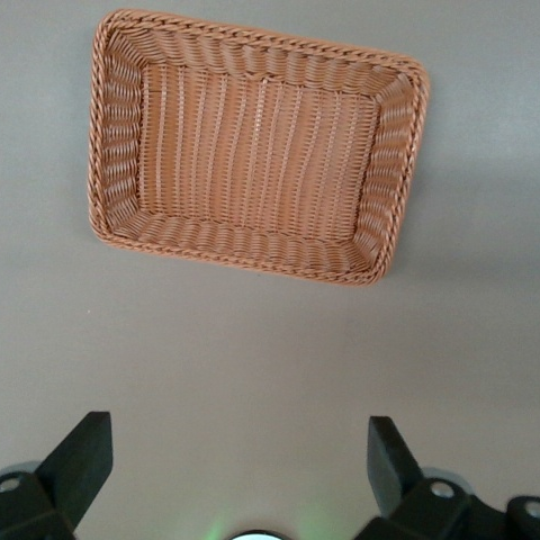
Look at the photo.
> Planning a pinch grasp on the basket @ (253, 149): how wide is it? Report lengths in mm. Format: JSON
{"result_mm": 246}
